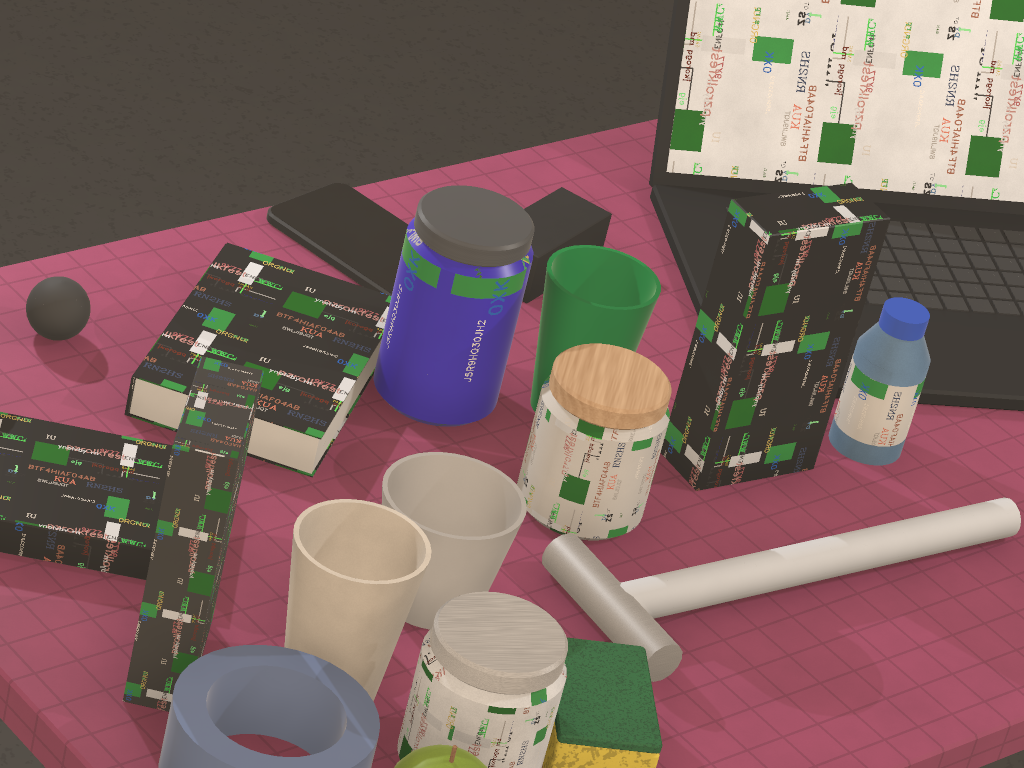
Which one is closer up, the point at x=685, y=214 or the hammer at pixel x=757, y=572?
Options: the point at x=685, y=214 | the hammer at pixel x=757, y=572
the hammer at pixel x=757, y=572

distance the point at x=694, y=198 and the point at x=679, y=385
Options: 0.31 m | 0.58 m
0.31 m

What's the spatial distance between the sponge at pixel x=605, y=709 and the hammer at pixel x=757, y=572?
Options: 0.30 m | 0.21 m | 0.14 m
0.21 m

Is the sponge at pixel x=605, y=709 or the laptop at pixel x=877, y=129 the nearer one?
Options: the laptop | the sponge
the sponge

